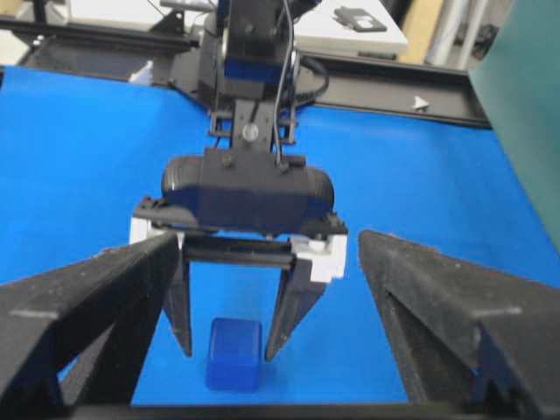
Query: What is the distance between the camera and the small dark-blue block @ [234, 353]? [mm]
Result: Estimated at 411 mm.
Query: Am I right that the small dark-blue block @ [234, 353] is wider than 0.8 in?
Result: yes
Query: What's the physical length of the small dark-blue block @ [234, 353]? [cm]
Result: About 5.5 cm.
